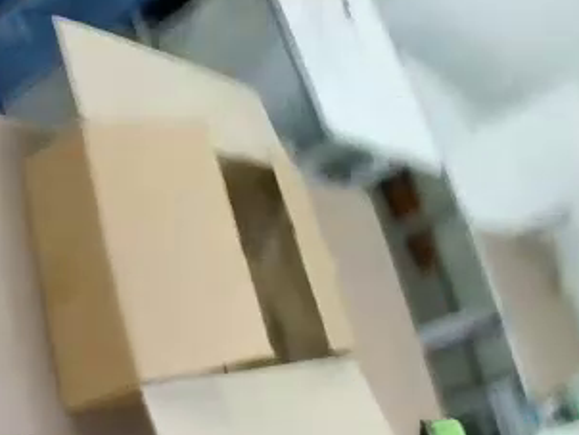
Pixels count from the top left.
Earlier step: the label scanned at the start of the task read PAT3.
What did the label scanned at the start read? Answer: The label read PAT3.
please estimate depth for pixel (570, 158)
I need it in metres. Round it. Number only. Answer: 2.22
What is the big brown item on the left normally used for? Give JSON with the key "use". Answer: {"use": "packing, storing or shipping things"}
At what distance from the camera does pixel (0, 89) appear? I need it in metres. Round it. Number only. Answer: 1.48
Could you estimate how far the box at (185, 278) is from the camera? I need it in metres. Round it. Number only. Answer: 0.58
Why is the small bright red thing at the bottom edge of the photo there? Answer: It's bright green, not red.
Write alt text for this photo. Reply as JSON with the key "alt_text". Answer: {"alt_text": "A blurry, tilted view of an open cardboard box in a room with shelves behind it"}
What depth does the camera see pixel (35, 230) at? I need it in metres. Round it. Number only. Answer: 0.62
